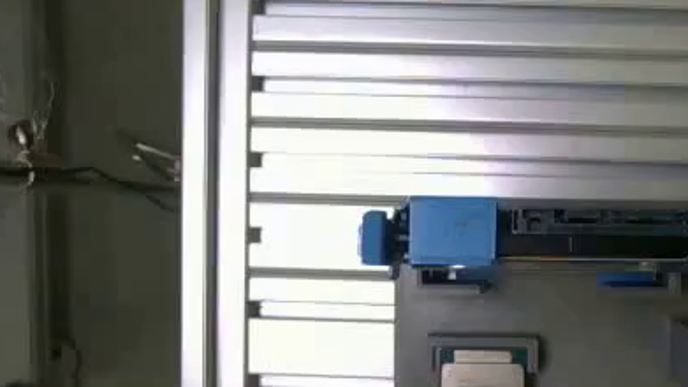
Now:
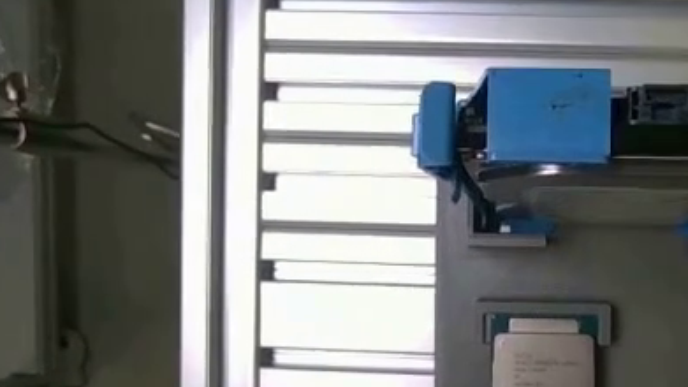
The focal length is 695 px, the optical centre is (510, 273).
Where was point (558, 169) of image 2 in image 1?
[464, 266]
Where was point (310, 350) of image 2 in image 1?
[292, 376]
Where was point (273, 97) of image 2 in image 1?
[258, 164]
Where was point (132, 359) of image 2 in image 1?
[123, 369]
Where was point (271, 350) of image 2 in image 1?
[258, 376]
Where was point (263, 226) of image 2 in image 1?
[250, 272]
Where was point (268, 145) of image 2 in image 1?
[254, 204]
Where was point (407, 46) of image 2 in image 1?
[370, 123]
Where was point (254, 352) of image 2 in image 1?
[243, 378]
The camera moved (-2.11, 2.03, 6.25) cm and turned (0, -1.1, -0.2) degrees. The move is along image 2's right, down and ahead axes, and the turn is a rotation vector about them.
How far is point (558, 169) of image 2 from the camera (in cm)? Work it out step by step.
Same point in image 1: (464, 266)
Lens distortion: small
Corrected for the turn = (464, 266) rotated by (0, 1.1, 0.2) degrees = (477, 266)
Shift in y = 266 - 169 = 97 px
Pixels from centre = 266 - 273 = -7 px
Depth = (focal length · move down - pixels from centre · move ahead) / shift = (695 · 2.03 - (-7) · 6.25) / 97 = (1410.85 - (-43.75)) / 97 = 1454.6 / 97 = 15.0 cm
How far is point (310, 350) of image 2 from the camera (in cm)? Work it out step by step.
Same point in image 1: (292, 376)
Lens distortion: small
Corrected for the turn = (292, 376) rotated by (0, 1.1, 0.2) degrees = (306, 375)
Shift in y = 375 - 350 = 25 px
Pixels from centre = 375 - 273 = 102 px
Depth = (focal length · move down - pixels from centre · move ahead) / shift = (695 · 2.03 - 102 · 6.25) / 25 = (1410.85 - 637.5) / 25 = 773.35 / 25 = 30.9 cm
